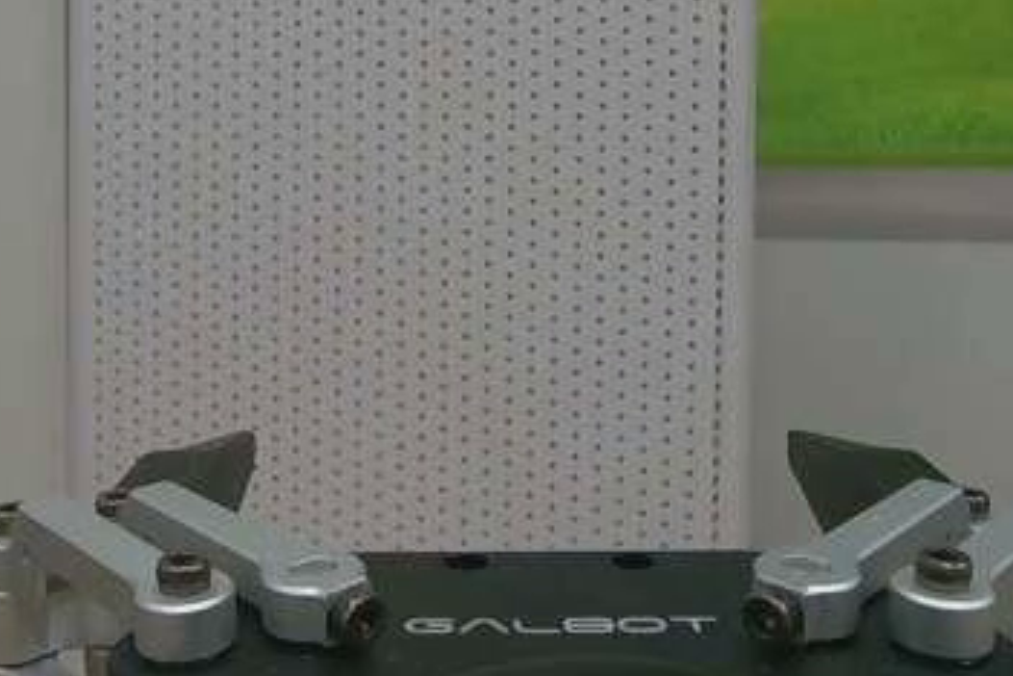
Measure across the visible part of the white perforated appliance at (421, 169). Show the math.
Actual size ≈ 53.6 cm
Opposite edges: (73, 169), (751, 169)
Size in pixels = 751 - 73 = 678 px
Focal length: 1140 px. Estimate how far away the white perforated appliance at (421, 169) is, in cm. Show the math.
Distance = focal length * actual size / size in pixels = 1140 * 53.6 / 678 = 90.1 cm
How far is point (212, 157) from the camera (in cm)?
90.0
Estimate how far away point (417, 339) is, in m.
0.876
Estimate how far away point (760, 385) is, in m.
1.359
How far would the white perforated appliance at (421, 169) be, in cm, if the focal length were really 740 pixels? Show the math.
Distance = focal length * actual size / size in pixels = 740 * 53.6 / 678 = 58.5 cm
